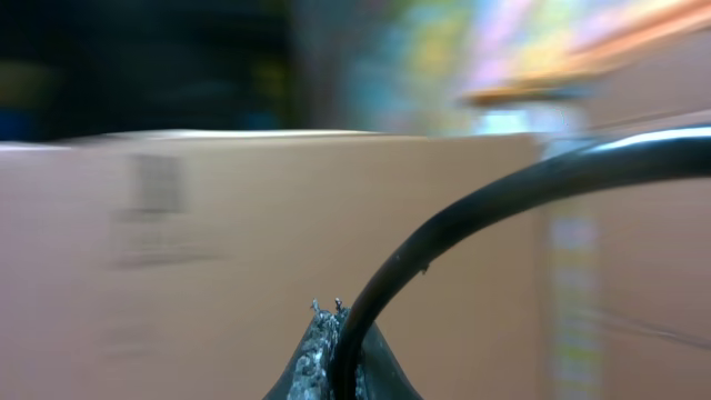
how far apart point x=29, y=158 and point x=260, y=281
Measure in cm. 27.7
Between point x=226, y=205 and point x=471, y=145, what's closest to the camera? point x=226, y=205
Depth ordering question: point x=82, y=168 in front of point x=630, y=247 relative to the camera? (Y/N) Y
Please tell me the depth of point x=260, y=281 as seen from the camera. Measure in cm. 44.8
